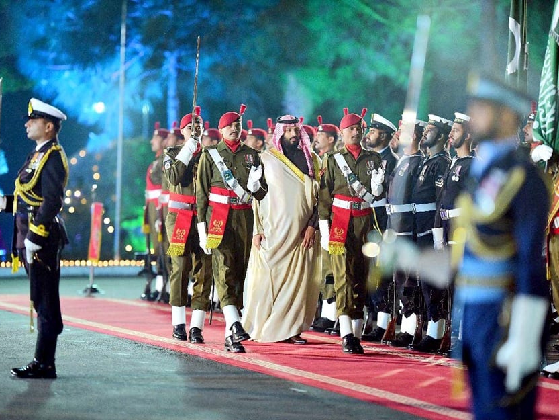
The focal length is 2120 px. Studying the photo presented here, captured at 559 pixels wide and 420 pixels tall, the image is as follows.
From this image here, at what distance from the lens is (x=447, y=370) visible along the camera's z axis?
688 inches

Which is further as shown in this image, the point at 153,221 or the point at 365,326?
the point at 153,221

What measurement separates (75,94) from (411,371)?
3564cm

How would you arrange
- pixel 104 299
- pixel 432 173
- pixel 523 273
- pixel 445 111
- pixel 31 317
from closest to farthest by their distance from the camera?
pixel 523 273 → pixel 31 317 → pixel 432 173 → pixel 104 299 → pixel 445 111

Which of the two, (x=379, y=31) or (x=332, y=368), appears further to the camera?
(x=379, y=31)

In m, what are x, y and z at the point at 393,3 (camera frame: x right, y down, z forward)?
(2.86, -5.17, 53.20)

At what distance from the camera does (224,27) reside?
5463cm

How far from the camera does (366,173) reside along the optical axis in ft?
65.4

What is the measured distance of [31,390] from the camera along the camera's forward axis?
14.6m

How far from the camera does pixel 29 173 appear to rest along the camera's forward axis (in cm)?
1569

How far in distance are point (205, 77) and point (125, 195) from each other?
476 cm

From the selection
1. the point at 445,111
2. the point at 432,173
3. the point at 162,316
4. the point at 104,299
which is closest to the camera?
the point at 432,173

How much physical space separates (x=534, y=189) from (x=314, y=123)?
147 ft

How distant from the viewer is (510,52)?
18944 mm

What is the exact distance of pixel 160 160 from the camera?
94.0ft

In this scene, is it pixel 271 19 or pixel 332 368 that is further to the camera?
pixel 271 19

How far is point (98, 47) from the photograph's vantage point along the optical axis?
53.3 metres

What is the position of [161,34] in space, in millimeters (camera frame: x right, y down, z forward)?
(-3017, -4474, 54139)

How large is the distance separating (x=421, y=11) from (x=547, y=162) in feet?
114

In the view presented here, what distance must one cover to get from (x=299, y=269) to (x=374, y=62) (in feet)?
106

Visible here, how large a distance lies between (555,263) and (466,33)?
3236cm

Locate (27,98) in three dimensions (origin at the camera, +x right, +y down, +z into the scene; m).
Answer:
(-5.82, -2.58, 49.03)

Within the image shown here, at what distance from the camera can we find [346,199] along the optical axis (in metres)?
20.0
